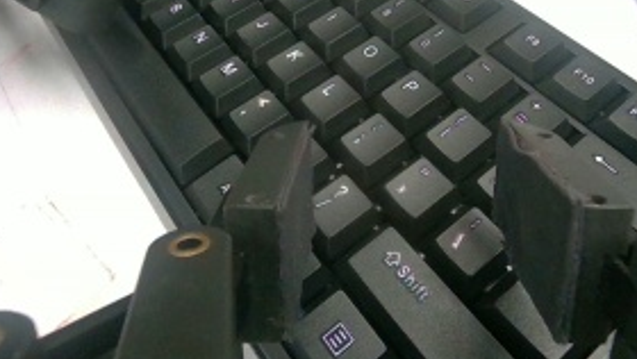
The breadth of the space bar @ <192, 148> is about 1.8 centimetres.
Comparing how far the Shift key and the keyboard are from the camera, the farther is the keyboard.
The depth of the space bar @ <192, 148> is 13.9 centimetres.
